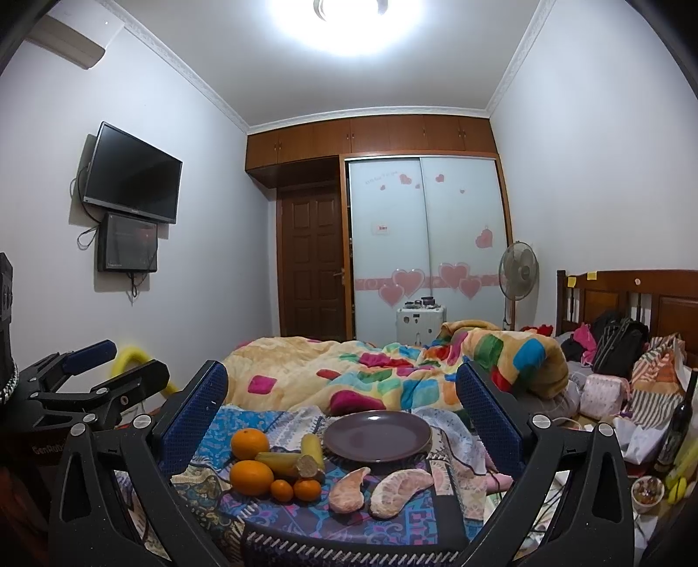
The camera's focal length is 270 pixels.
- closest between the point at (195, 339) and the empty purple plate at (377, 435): the empty purple plate at (377, 435)
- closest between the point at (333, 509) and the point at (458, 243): the point at (333, 509)
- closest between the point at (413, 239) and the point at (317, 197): the point at (413, 239)
